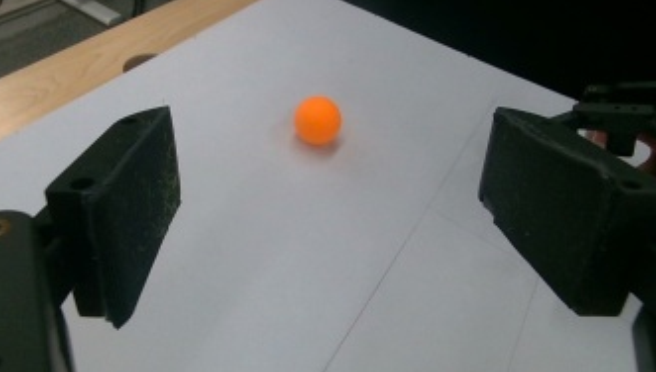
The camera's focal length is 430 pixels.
the point at 147,78 depth (from camera) (cm) ... 39.6
camera-nearest of the ball at 320,119 and the point at 254,351 ... point at 254,351
depth at the point at 217,188 (cm) ... 32.5
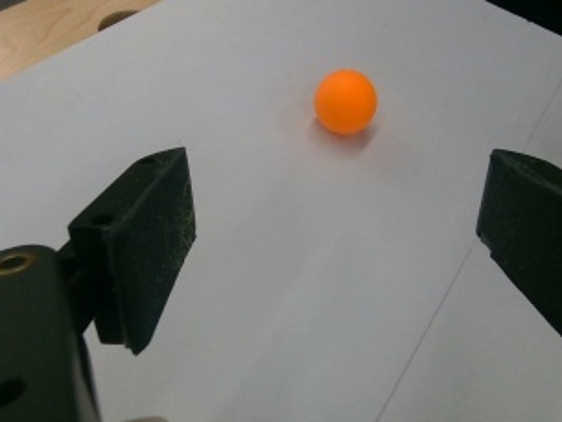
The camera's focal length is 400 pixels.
the orange ball at 345,102 depth (from camera) (cm) ... 23.7
camera-nearest of the point at 37,148 and the point at 398,50 ... point at 37,148
depth at the point at 382,255 (cm) ... 21.9
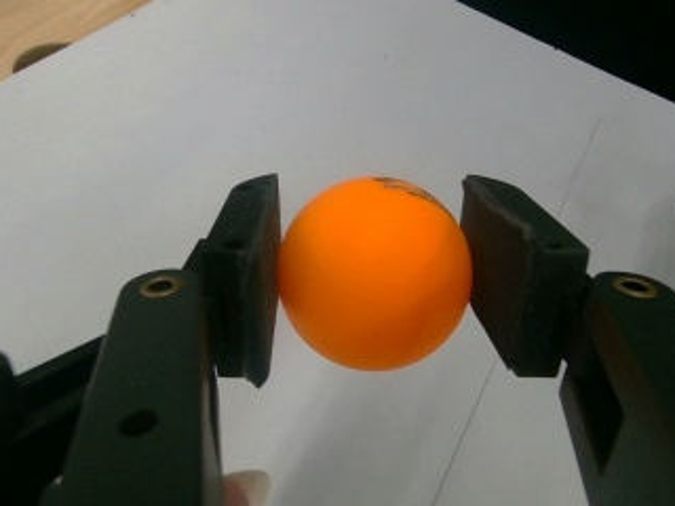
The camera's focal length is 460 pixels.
the orange ball at 374,273 depth (from camera) (cm) ... 8.2
camera-nearest of the point at 376,357 and the point at 247,91 ... point at 376,357
depth at the point at 614,224 (cm) ... 26.9
